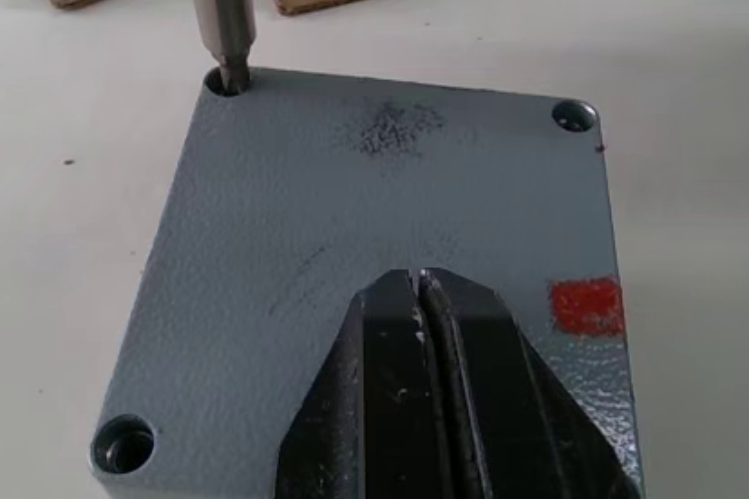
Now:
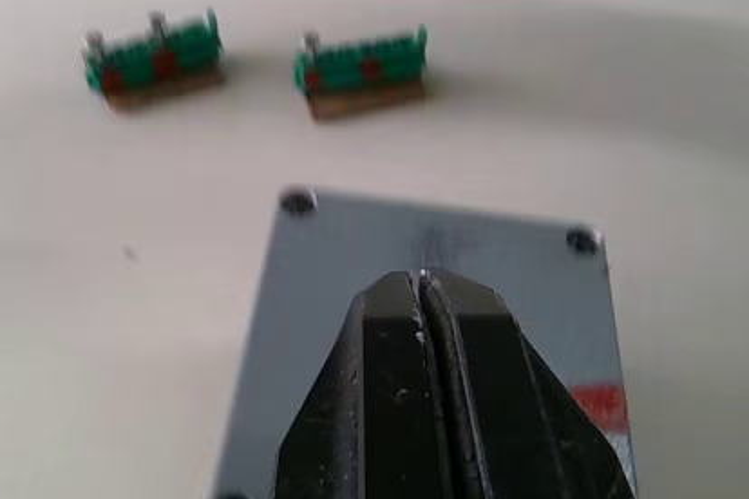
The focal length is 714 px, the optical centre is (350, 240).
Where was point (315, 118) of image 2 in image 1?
[283, 10]
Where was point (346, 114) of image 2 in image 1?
[319, 6]
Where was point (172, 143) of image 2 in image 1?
[121, 42]
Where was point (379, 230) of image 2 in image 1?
[324, 109]
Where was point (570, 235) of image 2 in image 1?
[558, 115]
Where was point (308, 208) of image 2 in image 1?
[240, 90]
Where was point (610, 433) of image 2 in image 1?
[599, 342]
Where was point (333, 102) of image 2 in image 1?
out of view
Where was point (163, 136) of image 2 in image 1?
[111, 34]
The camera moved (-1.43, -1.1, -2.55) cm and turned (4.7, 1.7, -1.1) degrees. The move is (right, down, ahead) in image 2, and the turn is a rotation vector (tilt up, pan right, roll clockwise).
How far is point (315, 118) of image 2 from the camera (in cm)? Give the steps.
In image 1: (283, 10)
Lens distortion: small
Corrected for the turn = (283, 10) rotated by (-4.7, -1.7, 1.1) degrees = (267, 71)
Shift in x = 267 - 315 = -48 px
Pixels from centre = 267 - 350 = -83 px
Depth = (focal length × move right - pixels from centre × move ahead) / shift = (714 × (-1.43) - (-83) × (-2.55)) / (-48) = (-1021.02 - 211.65) / (-48) = -1232.67 / (-48) = 25.7 cm
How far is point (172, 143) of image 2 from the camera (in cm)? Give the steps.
In image 1: (121, 42)
Lens distortion: small
Corrected for the turn = (121, 42) rotated by (-4.7, -1.7, 1.1) degrees = (105, 98)
Shift in x = 105 - 172 = -67 px
Pixels from centre = 105 - 350 = -245 px
Depth = (focal length × move right - pixels from centre × move ahead) / shift = (714 × (-1.43) - (-245) × (-2.55)) / (-67) = (-1021.02 - 624.75) / (-67) = -1645.77 / (-67) = 24.6 cm
